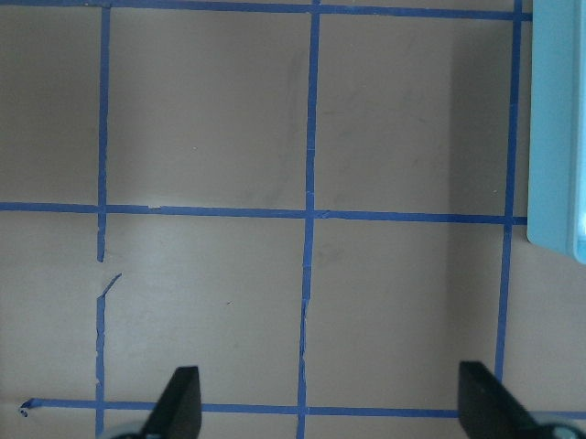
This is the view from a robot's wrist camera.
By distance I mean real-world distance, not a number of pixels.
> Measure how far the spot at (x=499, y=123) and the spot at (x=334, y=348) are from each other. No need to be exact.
33 cm
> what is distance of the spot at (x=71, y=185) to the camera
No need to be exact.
50 cm
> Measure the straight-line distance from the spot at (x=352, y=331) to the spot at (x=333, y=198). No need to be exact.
16 cm
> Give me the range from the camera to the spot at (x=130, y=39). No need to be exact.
49 cm
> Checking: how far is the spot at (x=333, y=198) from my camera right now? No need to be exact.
51 cm
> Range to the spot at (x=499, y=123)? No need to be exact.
50 cm
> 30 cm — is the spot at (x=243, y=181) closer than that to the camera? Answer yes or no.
no
